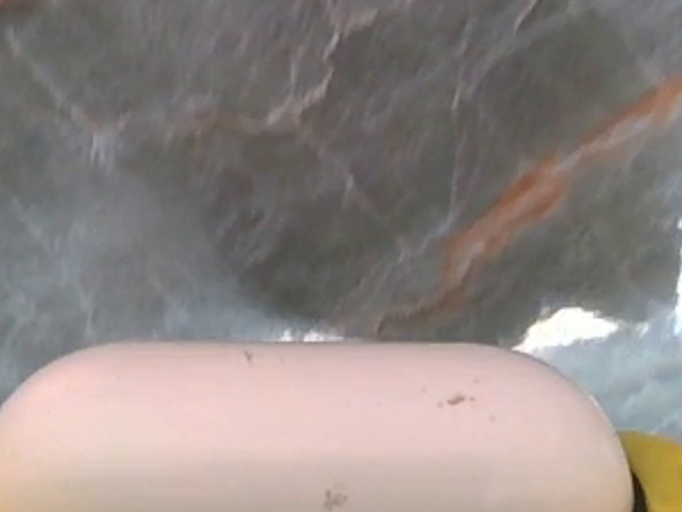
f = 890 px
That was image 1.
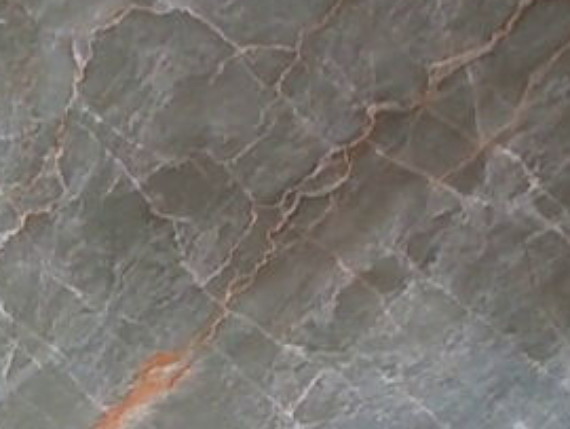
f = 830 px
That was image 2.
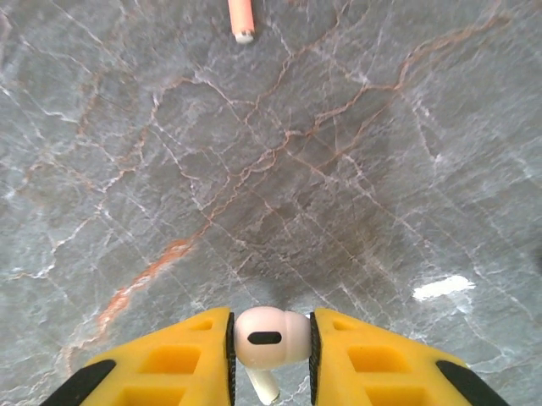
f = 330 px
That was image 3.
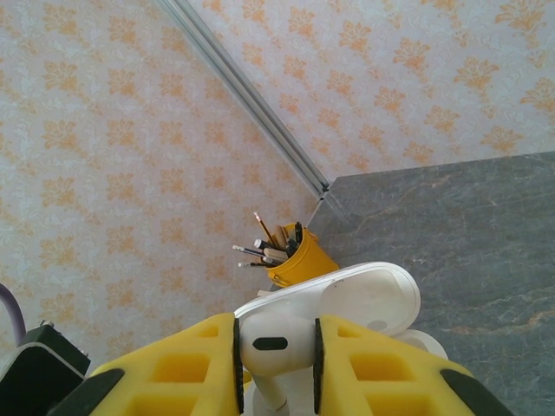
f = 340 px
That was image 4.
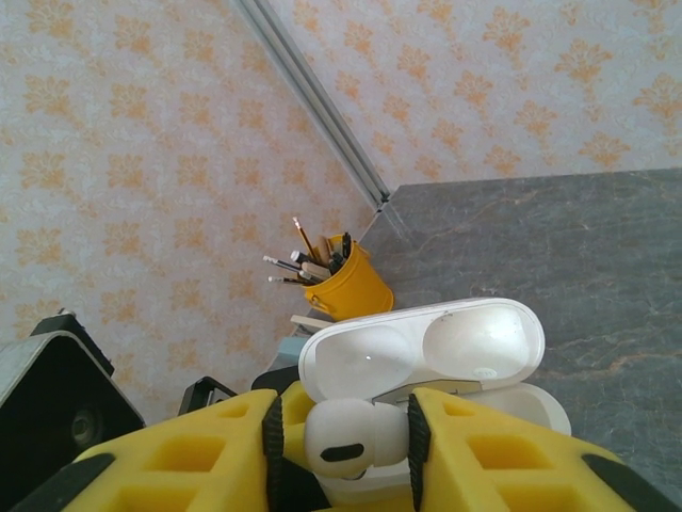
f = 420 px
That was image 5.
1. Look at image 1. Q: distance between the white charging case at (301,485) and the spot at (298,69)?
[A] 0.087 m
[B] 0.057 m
[B] 0.057 m
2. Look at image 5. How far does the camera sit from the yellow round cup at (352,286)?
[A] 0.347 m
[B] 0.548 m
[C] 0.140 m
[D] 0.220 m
[B] 0.548 m
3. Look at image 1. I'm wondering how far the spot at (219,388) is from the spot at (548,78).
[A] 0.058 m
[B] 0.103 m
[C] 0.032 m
[A] 0.058 m
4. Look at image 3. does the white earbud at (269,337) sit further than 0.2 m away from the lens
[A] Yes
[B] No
[B] No
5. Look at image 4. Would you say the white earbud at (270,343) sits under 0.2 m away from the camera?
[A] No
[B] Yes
[B] Yes
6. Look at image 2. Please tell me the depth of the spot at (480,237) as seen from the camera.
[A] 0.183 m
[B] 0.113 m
[B] 0.113 m
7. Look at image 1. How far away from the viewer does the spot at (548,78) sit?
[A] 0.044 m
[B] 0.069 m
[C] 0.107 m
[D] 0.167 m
[C] 0.107 m
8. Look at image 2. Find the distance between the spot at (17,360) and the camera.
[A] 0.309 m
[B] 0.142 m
[B] 0.142 m
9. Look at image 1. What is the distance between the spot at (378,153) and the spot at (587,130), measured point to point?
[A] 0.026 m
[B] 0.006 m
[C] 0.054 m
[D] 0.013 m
[A] 0.026 m
